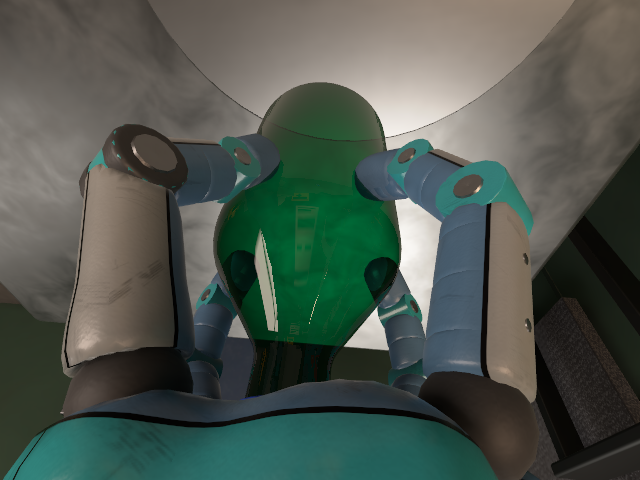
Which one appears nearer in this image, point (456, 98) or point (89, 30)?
point (456, 98)

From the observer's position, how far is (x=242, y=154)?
0.293 ft

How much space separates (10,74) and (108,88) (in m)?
0.09

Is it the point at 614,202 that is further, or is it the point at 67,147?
the point at 614,202

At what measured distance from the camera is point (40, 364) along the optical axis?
6.277 ft

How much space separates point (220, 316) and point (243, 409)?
95 millimetres

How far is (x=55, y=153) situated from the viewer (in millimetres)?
370

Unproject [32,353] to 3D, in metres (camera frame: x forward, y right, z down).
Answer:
(1.958, -1.719, 0.679)

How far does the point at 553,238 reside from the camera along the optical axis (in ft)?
1.34

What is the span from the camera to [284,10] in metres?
0.22

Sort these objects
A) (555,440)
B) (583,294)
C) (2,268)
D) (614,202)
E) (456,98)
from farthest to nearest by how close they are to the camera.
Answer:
(583,294), (614,202), (555,440), (2,268), (456,98)

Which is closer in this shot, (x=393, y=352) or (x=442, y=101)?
(x=393, y=352)

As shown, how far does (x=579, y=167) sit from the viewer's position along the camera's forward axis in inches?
13.45

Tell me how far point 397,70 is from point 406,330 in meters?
0.20

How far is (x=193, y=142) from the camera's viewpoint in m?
0.08

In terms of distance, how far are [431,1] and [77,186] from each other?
0.42 meters

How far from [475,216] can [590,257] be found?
127.0cm

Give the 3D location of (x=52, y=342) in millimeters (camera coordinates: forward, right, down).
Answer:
(2014, -1646, 631)

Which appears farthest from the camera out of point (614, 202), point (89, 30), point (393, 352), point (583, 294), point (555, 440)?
point (583, 294)

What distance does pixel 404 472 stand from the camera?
0.03m

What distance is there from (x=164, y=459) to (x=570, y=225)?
482 millimetres

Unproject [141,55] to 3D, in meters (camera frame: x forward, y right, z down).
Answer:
(0.294, -0.160, -0.166)

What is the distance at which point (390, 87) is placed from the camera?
0.809 feet
